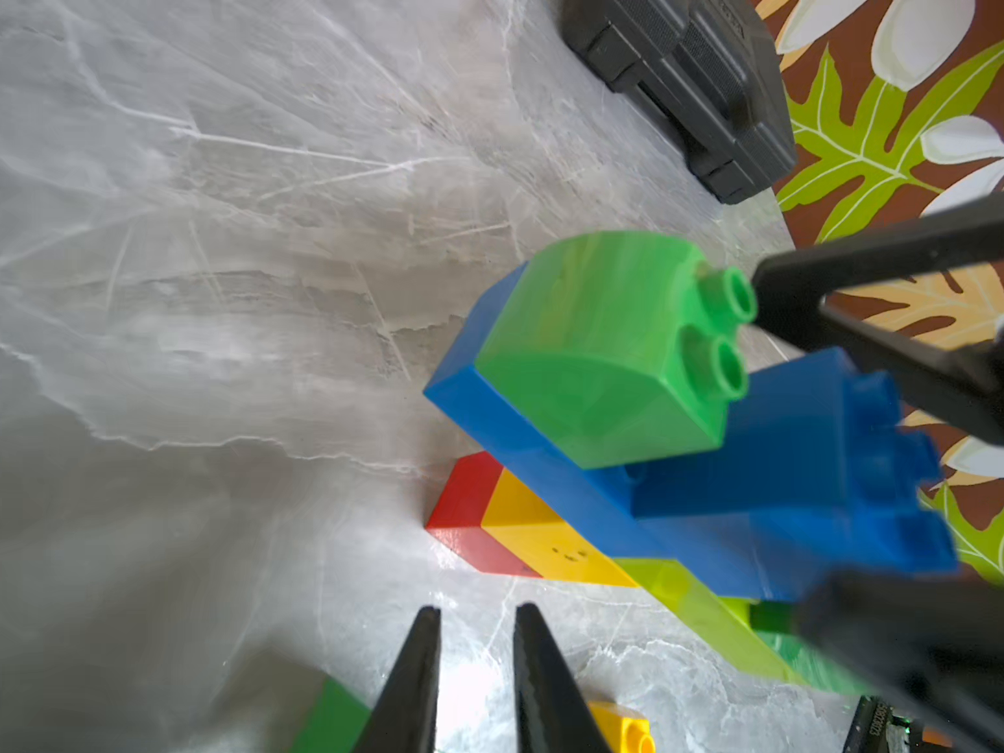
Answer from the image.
1. Taking the green brick at column 611, row 355 as the starting point, is the yellow brick at column 520, row 520 up or down in the frame?
Down.
2. Does the green brick at column 611, row 355 measure less than 0.8 inches in width?
No.
3. Is the yellow brick at column 520, row 520 supposed to come closer to the camera or go farther from the camera to get to the green brick at column 611, row 355?
Closer.
